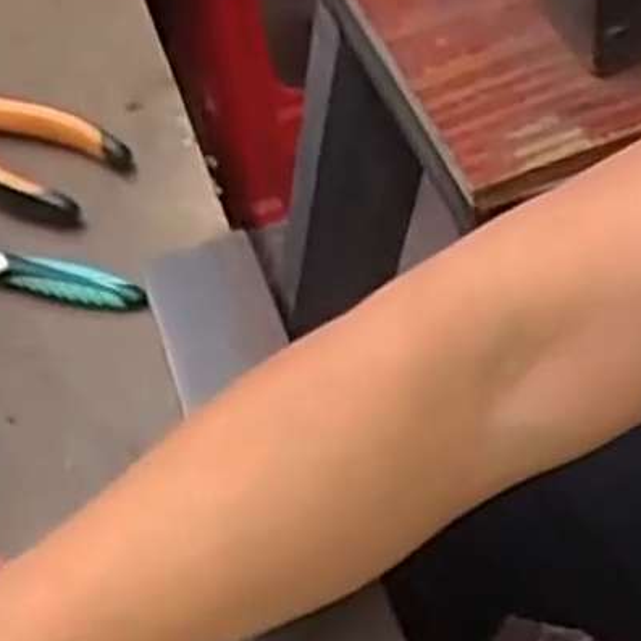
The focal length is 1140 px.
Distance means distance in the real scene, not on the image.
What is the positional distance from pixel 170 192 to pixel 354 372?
0.772 feet

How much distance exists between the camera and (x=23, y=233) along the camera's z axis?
0.55 metres

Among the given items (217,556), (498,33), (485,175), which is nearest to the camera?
(217,556)

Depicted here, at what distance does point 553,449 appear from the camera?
14.31 inches

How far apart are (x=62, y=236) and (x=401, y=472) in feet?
0.83

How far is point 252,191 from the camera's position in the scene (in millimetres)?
1497

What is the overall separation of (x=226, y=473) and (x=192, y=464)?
0.01m

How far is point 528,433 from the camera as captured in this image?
1.163 feet

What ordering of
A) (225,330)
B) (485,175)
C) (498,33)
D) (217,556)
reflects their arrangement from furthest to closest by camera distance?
(498,33) → (485,175) → (225,330) → (217,556)

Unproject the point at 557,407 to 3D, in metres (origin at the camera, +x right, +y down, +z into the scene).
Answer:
(0.073, 0.027, 0.349)

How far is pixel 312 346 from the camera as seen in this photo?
356mm

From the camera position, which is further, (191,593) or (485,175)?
(485,175)

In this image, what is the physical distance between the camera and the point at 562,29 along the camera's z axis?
61.7 cm

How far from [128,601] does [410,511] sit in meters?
0.09

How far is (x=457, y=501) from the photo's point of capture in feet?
1.20

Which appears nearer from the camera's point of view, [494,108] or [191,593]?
[191,593]

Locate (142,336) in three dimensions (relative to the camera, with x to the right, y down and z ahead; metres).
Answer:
(-0.076, 0.007, 0.507)

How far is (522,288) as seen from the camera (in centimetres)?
33.5

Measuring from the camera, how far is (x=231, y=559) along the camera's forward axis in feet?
1.11

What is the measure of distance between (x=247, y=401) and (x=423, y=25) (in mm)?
371

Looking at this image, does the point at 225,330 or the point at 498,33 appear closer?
the point at 225,330

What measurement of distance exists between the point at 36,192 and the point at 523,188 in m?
0.24

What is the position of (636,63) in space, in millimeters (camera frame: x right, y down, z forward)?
(172, -140, 603)
